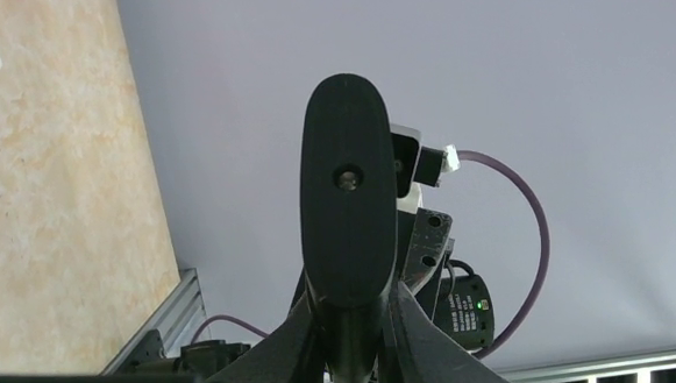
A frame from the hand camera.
- What distance is there between point (75, 12) and point (75, 324)? I need it in cm. Leave out the unit.
= 37.7
- If you measured from the camera, would point (75, 12) or point (673, 263) be closer?
= point (75, 12)
- Tell me how far into the scene point (28, 201) sits, measured from the camera. I need it in cm. Leave out the unit.
= 49.6
- Would you say point (267, 302) is behind point (408, 165), depth-wise, from the camera's view? (Y/N)
= Y
- how far is it point (673, 263) to point (329, 302)
I need it in cm. Leave out the unit.
= 103.1
- How far into the scene is point (329, 302), counting from the camera? I need it in cm. Leave out the unit.
= 8.2
